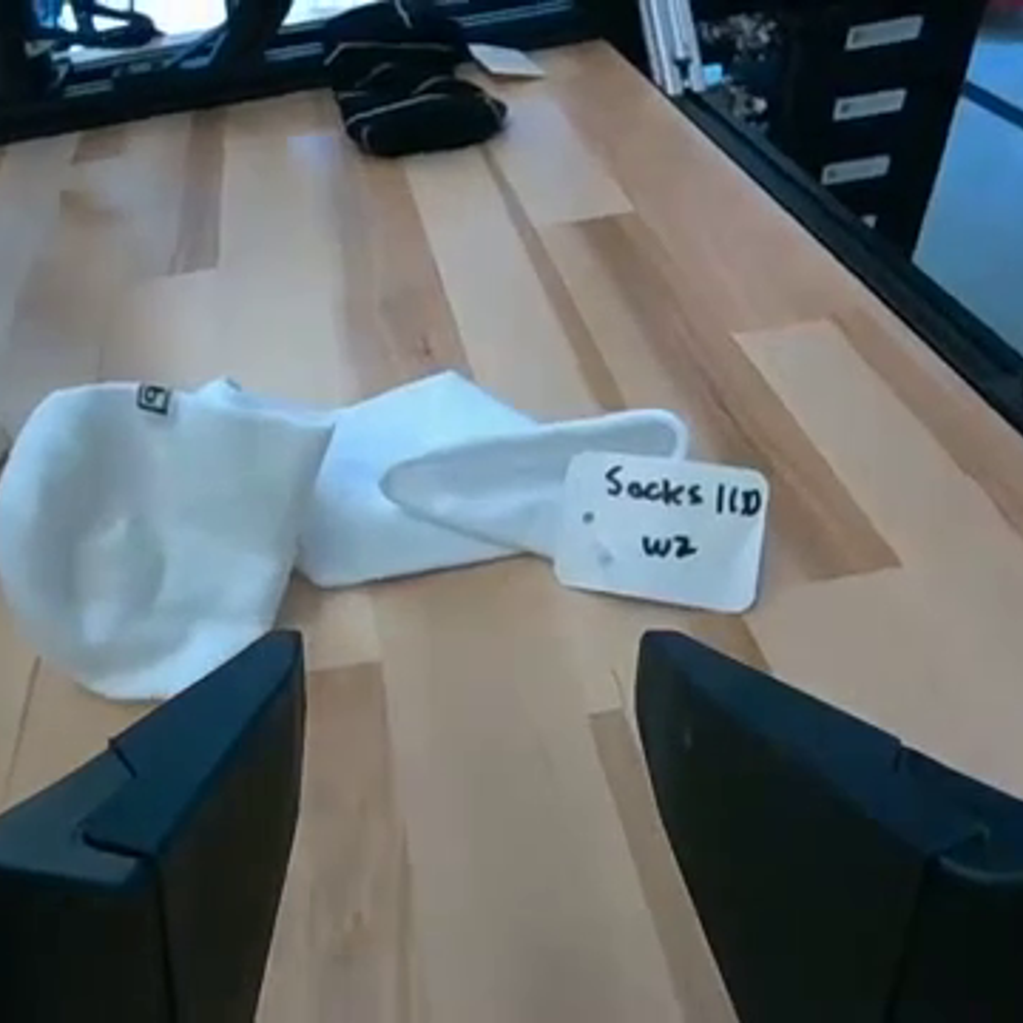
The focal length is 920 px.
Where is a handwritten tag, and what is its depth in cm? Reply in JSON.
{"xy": [669, 532], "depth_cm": 22.3}
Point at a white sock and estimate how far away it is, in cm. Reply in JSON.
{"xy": [180, 541], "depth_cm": 22.4}
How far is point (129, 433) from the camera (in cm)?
21.2
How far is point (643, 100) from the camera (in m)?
0.466
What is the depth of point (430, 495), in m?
0.241
